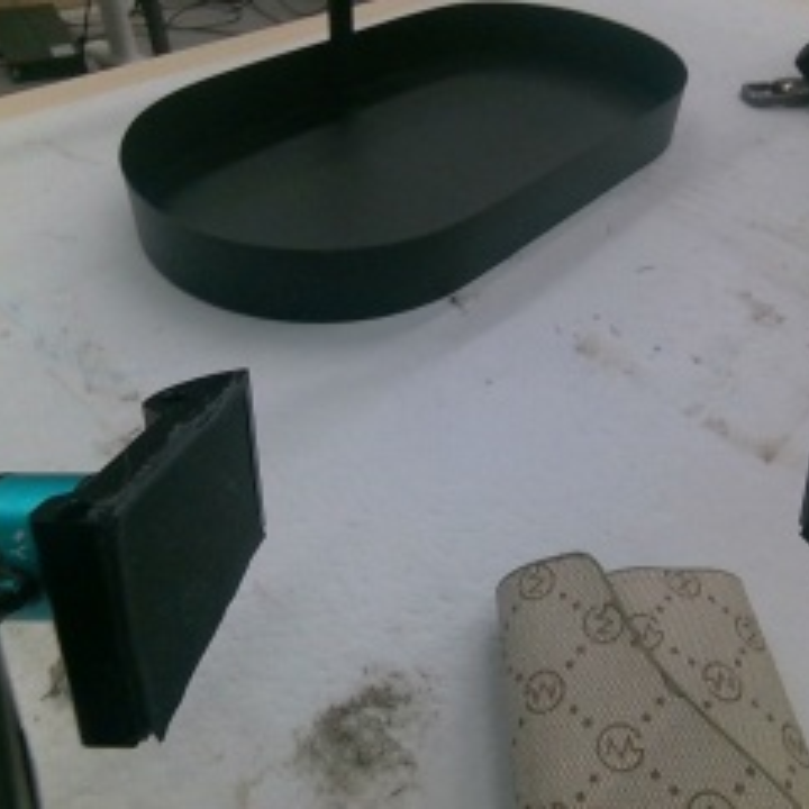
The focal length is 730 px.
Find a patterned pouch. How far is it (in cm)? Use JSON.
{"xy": [655, 702], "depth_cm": 13.9}
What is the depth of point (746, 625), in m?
0.163
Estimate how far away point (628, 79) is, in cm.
41.3
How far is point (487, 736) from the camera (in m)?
0.162
